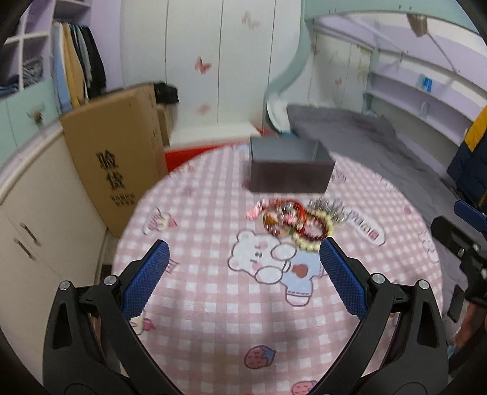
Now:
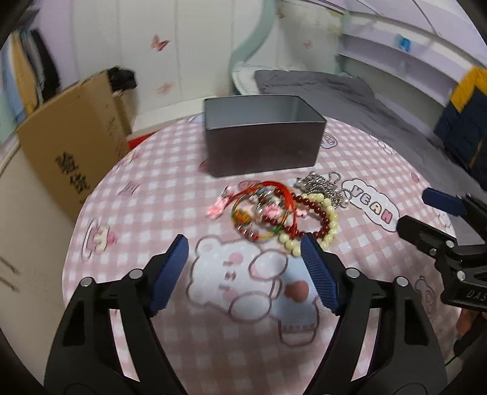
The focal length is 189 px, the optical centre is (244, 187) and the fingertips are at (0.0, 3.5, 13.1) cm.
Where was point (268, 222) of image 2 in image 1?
[286, 226]
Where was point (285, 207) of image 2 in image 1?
[299, 217]
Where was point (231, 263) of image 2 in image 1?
[259, 247]
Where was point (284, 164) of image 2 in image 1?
[301, 189]
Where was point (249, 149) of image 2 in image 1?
[279, 177]
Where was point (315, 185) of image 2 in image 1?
[322, 206]
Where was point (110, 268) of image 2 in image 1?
[170, 241]
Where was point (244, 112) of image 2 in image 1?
[280, 150]
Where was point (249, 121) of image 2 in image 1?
[283, 158]
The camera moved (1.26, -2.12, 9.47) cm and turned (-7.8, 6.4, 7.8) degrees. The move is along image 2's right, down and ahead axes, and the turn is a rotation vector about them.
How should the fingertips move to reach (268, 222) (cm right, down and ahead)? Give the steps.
Match in image 1: (286, 226)
Lens distortion: small
Corrected for the turn = (286, 226) rotated by (7.8, -6.4, -7.8) degrees = (267, 195)
Disparity in y = 195 − 222 = -27 px
Pixels from centre = 195 − 187 = 8 px
Depth = (focal length × move down − pixels from centre × move ahead) / disparity = (189 × (-2.12) − 8 × 9.47) / (-27) = (-400.68 − 75.76) / (-27) = -476.44 / (-27) = 17.6 cm
Right of the camera = (x − centre x) × depth / focal length = (268 − 244) × 17.6 / 189 = 2.2 cm
Down from the camera = (y − centre y) × depth / focal length = (222 − 187) × 17.6 / 189 = 3.3 cm
Offset = (right, down, depth) − fingertips = (2.2, 3.3, 17.6) − (0.0, 3.5, 13.1) = (2.2, -0.2, 4.5) cm
Between the fingers? no
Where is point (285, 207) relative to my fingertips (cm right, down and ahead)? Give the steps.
Match in image 1: (299, 217)
Lens distortion: small
Corrected for the turn = (299, 217) rotated by (7.8, -6.4, -7.8) degrees = (278, 185)
Disparity in y = 185 − 207 = -22 px
Pixels from centre = 185 − 187 = -2 px
Depth = (focal length × move down − pixels from centre × move ahead) / disparity = (189 × (-2.12) − (-2) × 9.47) / (-22) = (-400.68 − (-18.94)) / (-22) = -381.74 / (-22) = 17.4 cm
Right of the camera = (x − centre x) × depth / focal length = (285 − 244) × 17.4 / 189 = 3.8 cm
Down from the camera = (y − centre y) × depth / focal length = (207 − 187) × 17.4 / 189 = 1.8 cm
Offset = (right, down, depth) − fingertips = (3.8, 1.8, 17.4) − (0.0, 3.5, 13.1) = (3.8, -1.7, 4.3) cm
Between the fingers? no
